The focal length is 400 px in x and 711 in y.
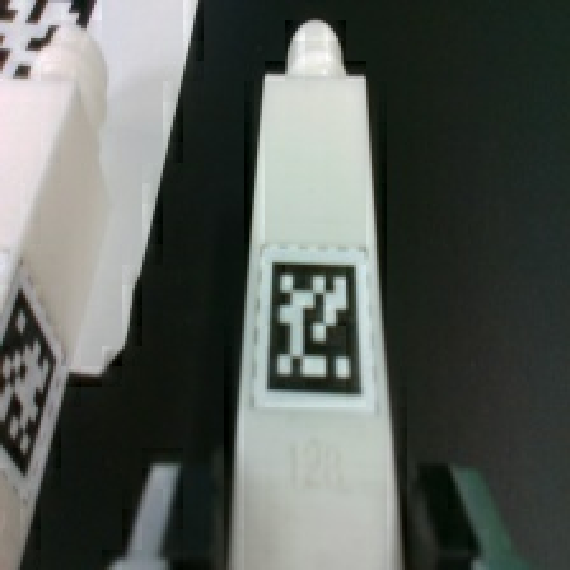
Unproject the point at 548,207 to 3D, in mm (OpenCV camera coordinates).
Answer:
(91, -14, 142)

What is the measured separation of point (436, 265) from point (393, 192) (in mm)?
23

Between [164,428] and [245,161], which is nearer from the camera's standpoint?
[164,428]

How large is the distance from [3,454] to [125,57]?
116 millimetres

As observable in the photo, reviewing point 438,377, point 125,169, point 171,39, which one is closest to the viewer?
point 438,377

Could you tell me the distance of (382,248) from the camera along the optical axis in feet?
0.44

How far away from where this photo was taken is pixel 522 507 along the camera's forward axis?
0.337 feet

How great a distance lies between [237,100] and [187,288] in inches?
2.27

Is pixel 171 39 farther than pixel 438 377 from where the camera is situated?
Yes

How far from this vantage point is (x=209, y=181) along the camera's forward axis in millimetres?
149

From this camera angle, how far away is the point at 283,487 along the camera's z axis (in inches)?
2.67

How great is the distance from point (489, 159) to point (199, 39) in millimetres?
125

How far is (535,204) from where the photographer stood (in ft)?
0.47

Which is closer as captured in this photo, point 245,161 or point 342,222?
point 342,222

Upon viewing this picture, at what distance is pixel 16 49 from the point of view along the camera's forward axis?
181mm

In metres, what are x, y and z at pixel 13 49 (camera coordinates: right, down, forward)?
(-0.124, -0.059, 0.181)

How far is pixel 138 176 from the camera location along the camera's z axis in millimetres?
150

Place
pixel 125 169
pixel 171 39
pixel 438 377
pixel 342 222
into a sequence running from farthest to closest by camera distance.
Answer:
pixel 171 39 > pixel 125 169 > pixel 438 377 > pixel 342 222

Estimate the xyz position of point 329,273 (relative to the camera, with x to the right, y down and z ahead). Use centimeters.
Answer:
(0.8, -0.1, 8.1)

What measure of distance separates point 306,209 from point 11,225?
73 mm

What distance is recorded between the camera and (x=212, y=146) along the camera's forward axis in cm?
15.6

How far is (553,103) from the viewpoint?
16.4 centimetres

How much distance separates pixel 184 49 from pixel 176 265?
0.239 ft
